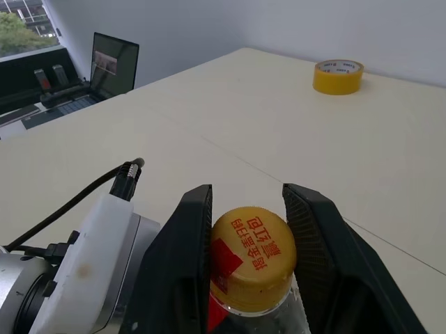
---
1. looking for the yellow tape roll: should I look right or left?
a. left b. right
b.
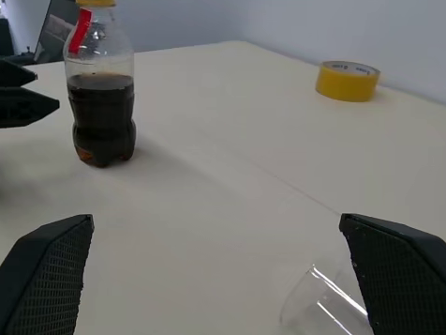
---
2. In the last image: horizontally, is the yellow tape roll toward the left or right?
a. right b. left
a.
